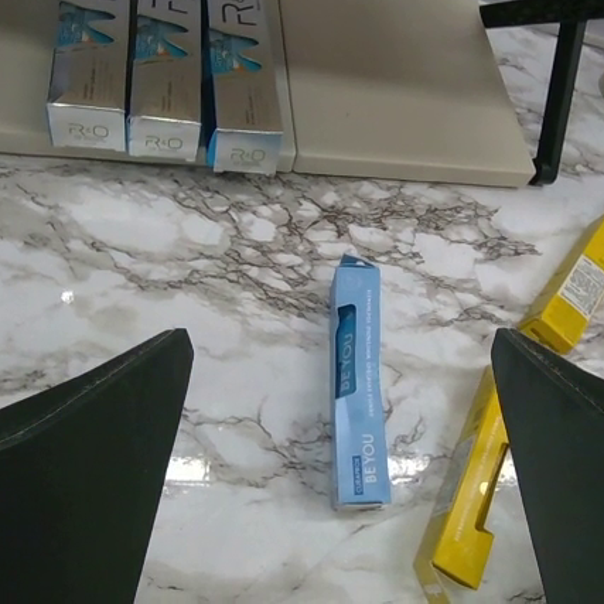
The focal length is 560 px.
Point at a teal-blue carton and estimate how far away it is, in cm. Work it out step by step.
Location: (358, 413)
Endpoints: (356, 257), (362, 506)
Size in the image = √((362 − 356)² + (506 − 257)²) = 249 px
Real size ≈ 16.6 cm
Distance = focal length × real size ÷ size in the image = 560 × 16.6 ÷ 249 = 37.3 cm
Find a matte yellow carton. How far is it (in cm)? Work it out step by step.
Location: (556, 321)
Endpoints: (562, 267), (603, 293)
Size in the image = √((603 − 562)² + (293 − 267)²) = 49 px
Real size ≈ 3.9 cm
Distance = focal length × real size ÷ size in the image = 560 × 3.9 ÷ 49 = 44.6 cm
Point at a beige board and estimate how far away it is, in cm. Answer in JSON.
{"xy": [399, 95], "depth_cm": 51.5}
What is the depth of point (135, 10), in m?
0.423
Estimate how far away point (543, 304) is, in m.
0.452
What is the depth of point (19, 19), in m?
0.422
